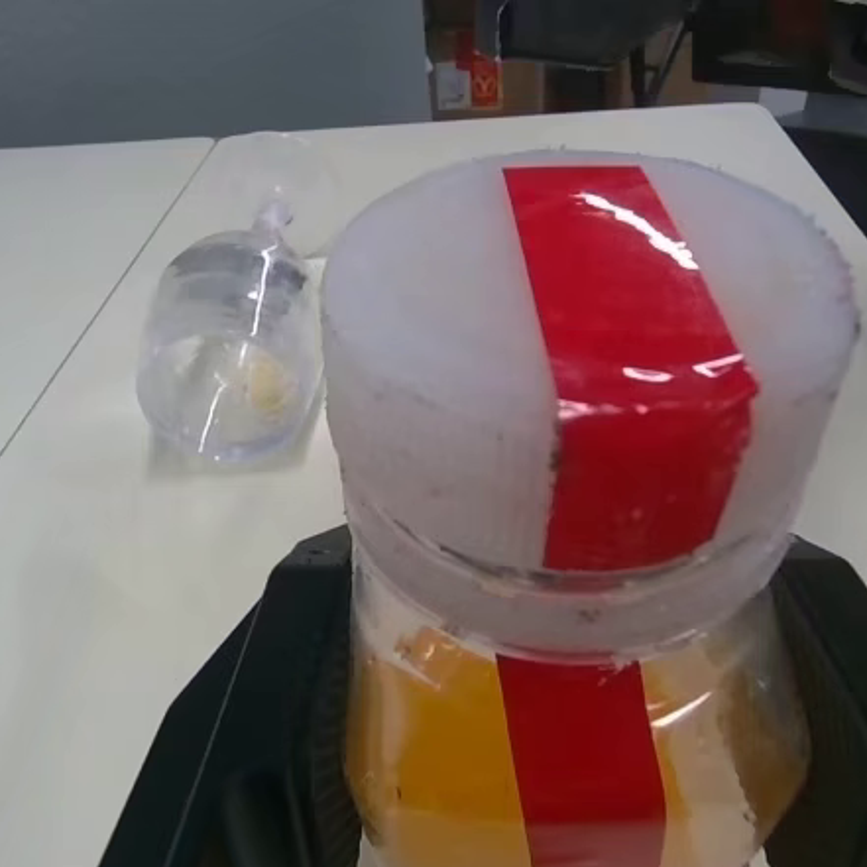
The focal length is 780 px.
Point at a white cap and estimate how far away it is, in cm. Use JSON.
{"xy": [586, 348], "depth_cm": 5.6}
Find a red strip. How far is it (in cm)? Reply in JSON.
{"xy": [582, 751], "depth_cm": 6.1}
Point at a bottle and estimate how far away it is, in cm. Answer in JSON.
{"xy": [531, 755], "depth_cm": 6.1}
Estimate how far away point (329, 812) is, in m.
0.063
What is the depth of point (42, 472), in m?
0.299
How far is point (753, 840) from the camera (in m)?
0.069
